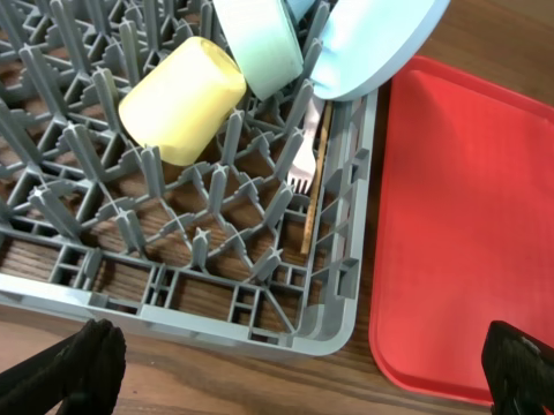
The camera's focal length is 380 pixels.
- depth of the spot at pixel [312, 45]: 34.8cm
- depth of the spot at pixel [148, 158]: 28.0cm
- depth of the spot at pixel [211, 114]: 29.5cm
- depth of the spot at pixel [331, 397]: 32.6cm
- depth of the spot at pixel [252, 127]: 37.5cm
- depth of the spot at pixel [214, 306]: 32.4cm
